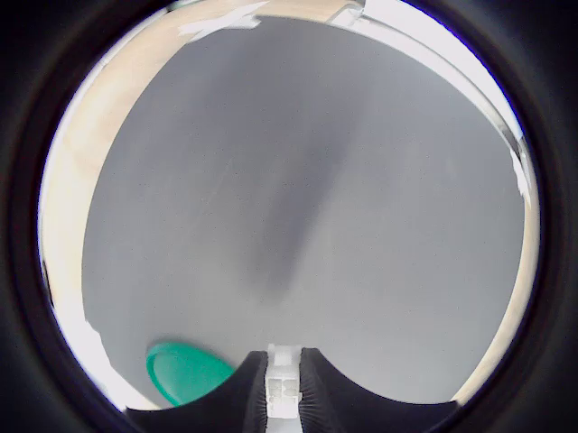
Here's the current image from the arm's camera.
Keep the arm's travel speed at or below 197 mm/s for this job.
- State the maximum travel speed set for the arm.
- The arm's maximum travel speed is 197 mm/s.
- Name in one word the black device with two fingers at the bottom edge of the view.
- Gripper
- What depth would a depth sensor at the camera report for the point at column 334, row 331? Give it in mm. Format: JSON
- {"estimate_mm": 120}
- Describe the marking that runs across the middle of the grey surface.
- a dark, blurry streak
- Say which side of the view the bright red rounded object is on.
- The rounded object is green, not red, and it is on the left side.
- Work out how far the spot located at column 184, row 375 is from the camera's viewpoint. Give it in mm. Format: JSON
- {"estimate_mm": 118}
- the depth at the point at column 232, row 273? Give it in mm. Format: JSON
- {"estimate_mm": 124}
